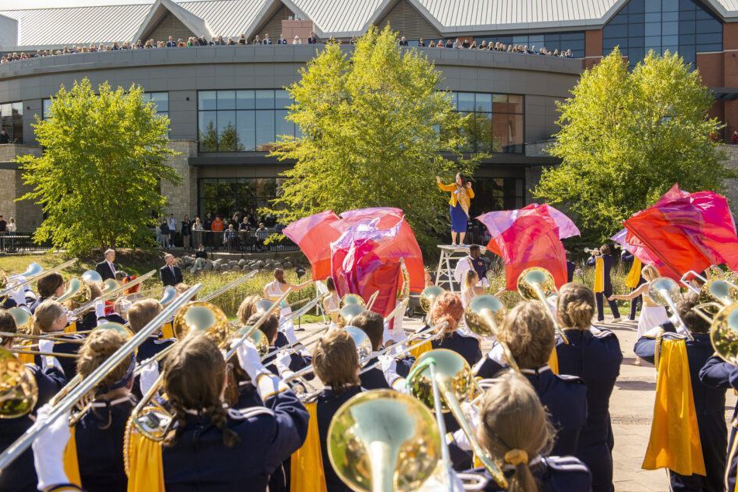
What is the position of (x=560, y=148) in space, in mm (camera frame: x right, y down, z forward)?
(8954, -4561, 30026)

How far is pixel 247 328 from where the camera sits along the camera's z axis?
3578mm

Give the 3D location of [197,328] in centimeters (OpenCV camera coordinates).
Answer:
(-94, 45, 350)

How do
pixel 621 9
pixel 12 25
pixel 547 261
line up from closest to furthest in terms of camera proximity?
1. pixel 547 261
2. pixel 621 9
3. pixel 12 25

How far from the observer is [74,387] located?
121 inches

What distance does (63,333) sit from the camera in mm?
4709

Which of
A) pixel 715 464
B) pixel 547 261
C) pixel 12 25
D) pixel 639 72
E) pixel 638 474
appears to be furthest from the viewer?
pixel 12 25

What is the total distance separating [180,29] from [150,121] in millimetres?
17454

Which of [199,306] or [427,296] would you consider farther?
[427,296]

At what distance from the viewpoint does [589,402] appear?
378 cm

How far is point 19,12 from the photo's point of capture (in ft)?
160

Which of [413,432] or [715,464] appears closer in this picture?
[413,432]

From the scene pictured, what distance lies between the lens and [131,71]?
1287 inches

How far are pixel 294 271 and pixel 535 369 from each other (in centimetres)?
1993

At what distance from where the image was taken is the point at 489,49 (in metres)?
34.1

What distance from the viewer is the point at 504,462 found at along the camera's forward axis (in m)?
2.22

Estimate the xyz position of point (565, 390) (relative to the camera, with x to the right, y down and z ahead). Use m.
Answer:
(0.97, 0.71, 3.18)

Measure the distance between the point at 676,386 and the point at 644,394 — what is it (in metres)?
3.96

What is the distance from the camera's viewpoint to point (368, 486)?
1.91 meters

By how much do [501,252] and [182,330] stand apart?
8.71m

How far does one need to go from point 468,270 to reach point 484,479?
9564 millimetres

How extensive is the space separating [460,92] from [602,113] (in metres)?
7.65

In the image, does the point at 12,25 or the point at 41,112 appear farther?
the point at 12,25
